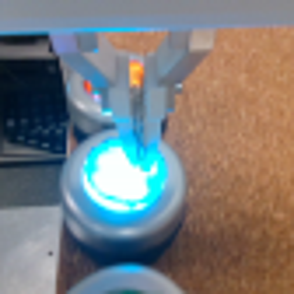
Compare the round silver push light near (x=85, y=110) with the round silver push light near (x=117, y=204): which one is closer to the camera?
the round silver push light near (x=117, y=204)
